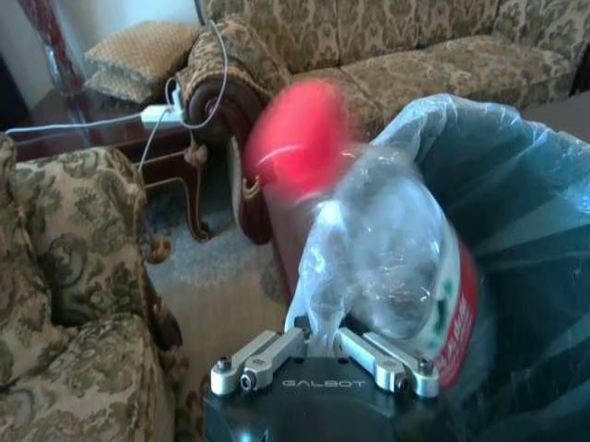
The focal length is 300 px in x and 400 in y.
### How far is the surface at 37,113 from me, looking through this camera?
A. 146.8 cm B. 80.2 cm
A

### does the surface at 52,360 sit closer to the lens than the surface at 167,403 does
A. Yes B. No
A

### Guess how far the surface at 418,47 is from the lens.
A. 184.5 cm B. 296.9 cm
A

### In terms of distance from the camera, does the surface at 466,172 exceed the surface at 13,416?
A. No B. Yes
A

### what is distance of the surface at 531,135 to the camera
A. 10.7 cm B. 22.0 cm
B

